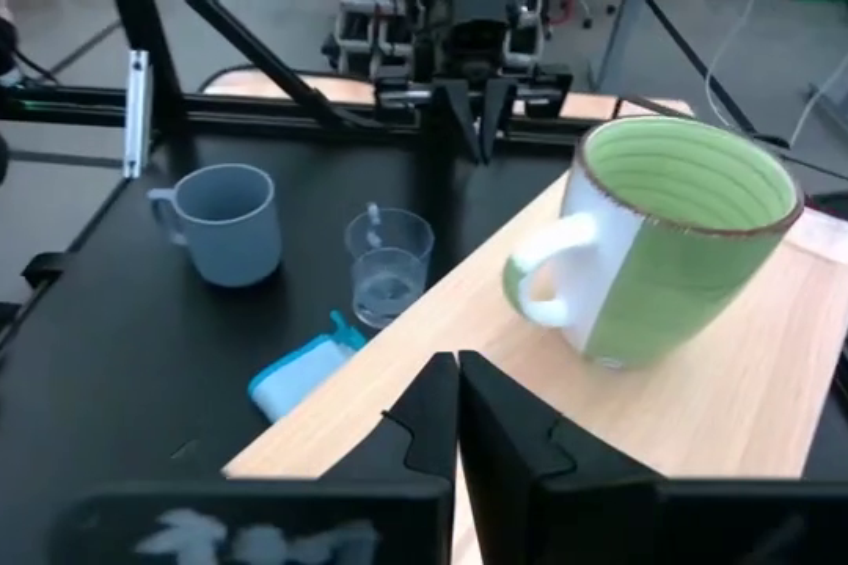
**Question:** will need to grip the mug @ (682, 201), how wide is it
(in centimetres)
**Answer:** 7.8 centimetres.

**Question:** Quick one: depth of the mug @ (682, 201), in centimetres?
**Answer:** 25.0 centimetres.

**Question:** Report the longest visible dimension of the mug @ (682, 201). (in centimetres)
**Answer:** 12.0 centimetres.

